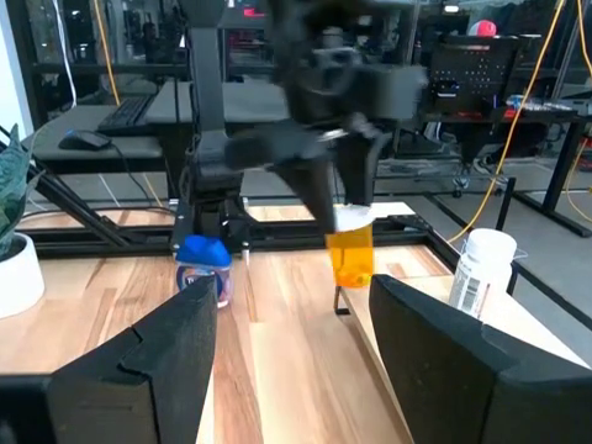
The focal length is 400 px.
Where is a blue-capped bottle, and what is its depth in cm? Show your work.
Position in the image: (202, 258)
Edges: (176, 271), (230, 271)
Span in the image = 230 - 176 = 54 px
Real span ≈ 6.6 cm
Depth = focal length · real span / span in the image = 400 · 6.6 / 54 = 48.9 cm
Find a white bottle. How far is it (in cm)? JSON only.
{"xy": [482, 275], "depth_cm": 40.3}
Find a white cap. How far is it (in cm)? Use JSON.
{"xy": [491, 246], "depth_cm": 40.0}
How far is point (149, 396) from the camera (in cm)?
5.8
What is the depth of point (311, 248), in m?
0.657
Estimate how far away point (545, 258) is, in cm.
229.0
